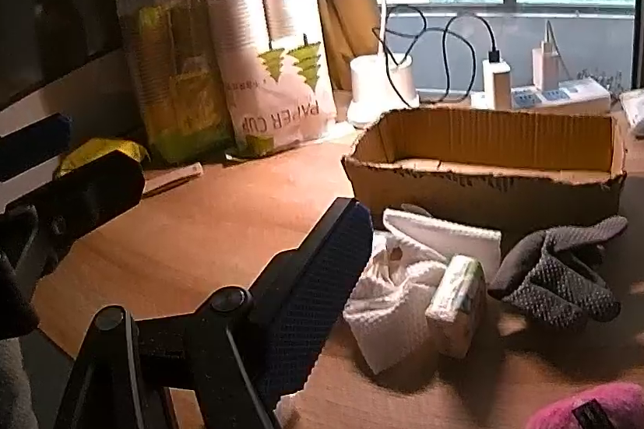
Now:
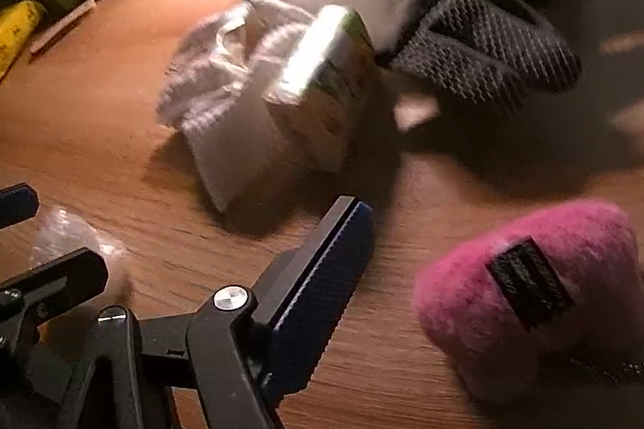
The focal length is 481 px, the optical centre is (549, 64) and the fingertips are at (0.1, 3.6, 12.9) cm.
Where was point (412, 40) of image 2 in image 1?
[519, 286]
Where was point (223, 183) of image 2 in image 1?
[380, 358]
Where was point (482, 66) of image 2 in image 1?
[563, 306]
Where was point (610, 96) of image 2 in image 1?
[634, 322]
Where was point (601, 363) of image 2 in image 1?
out of view
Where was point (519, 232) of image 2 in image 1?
[588, 396]
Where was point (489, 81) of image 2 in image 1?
[567, 315]
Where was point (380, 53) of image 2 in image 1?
[493, 289]
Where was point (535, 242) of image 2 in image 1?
[597, 401]
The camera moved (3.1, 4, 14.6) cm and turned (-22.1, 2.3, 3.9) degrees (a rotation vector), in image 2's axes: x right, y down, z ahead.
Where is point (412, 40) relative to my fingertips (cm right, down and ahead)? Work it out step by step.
Match in image 1: (519, 286)
Lens distortion: significant, but it mostly cancels in the depth
With the camera's turn undone = (519, 286) rotated by (22.1, -2.3, -3.9) degrees = (511, 89)
Parallax in x = 511 - 412 = 99 px
Pixels from centre = 511 - 549 = -38 px
Depth = (focal length × move right - pixels from centre × move ahead) / parallax = (481 × 3.1 - (-38) × 14.6) / 99 = (1491.1 - (-554.8)) / 99 = 2045.9 / 99 = 20.7 cm
Right of the camera ≈ -6.0 cm
Down from the camera ≈ -1.1 cm
Offset = (right, down, depth) - fingertips = (-6.0, -1.1, 20.7) - (0.1, 3.6, 12.9) = (-6.1, -4.7, 7.8) cm
Between the fingers? no
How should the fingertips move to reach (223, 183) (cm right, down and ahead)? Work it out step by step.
Match in image 1: (380, 358)
Lens distortion: too large to triangulate
Depth ≈ 17.8 cm
Right of the camera ≈ -14.9 cm
Down from the camera ≈ 5.5 cm
Offset = (right, down, depth) - fingertips = (-14.9, 5.5, 17.8) - (0.1, 3.6, 12.9) = (-15.0, 1.9, 4.9) cm
Between the fingers? no
